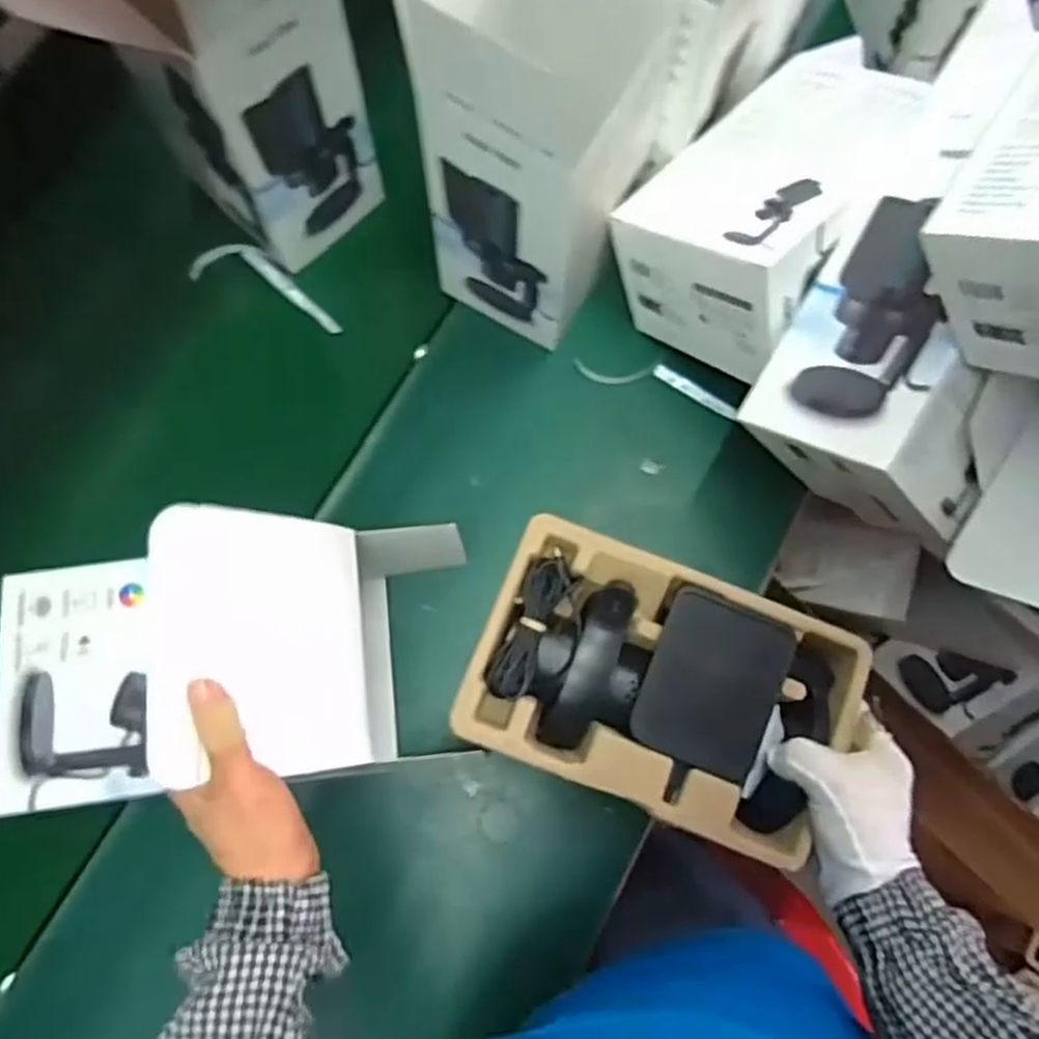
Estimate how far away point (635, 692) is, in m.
0.459
